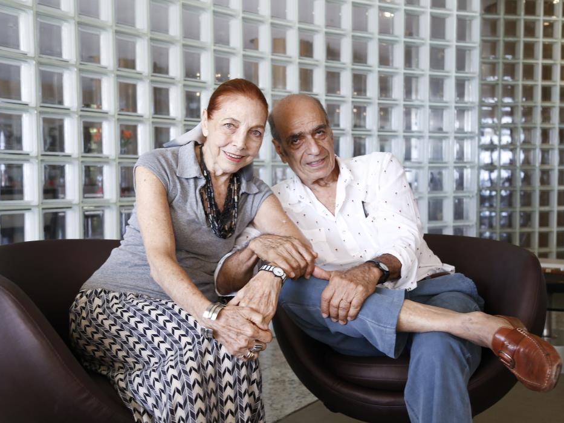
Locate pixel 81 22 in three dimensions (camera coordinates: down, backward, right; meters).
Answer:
(-0.76, -2.36, -0.80)

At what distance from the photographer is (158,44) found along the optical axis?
268 centimetres

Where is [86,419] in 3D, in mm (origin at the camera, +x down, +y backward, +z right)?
(449, -1271, -420)

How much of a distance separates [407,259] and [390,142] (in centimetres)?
187

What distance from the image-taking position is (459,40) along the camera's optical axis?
3.71 metres

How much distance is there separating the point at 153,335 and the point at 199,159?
570mm

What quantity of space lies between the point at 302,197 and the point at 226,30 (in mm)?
1282

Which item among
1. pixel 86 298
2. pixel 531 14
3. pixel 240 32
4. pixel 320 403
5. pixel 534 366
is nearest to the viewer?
pixel 534 366

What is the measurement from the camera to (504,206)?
4.57 metres

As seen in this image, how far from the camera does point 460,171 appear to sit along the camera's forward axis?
3.83 m

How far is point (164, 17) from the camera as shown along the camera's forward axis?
271 centimetres

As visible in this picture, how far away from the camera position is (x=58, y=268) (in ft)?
5.79

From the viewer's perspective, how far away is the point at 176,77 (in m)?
2.73

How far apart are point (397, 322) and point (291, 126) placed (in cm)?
84

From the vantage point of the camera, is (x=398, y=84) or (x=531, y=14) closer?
(x=398, y=84)

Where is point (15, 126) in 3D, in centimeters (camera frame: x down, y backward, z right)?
(-32, -223, -100)

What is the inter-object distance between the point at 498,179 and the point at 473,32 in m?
1.29

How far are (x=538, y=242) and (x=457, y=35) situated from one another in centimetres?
187

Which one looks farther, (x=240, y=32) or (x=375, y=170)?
(x=240, y=32)

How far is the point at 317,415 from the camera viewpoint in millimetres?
2269

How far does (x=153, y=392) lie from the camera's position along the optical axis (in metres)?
1.34

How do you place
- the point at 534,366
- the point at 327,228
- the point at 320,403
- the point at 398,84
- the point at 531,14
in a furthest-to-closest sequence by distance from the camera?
1. the point at 531,14
2. the point at 398,84
3. the point at 320,403
4. the point at 327,228
5. the point at 534,366

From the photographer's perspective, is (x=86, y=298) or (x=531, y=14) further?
(x=531, y=14)
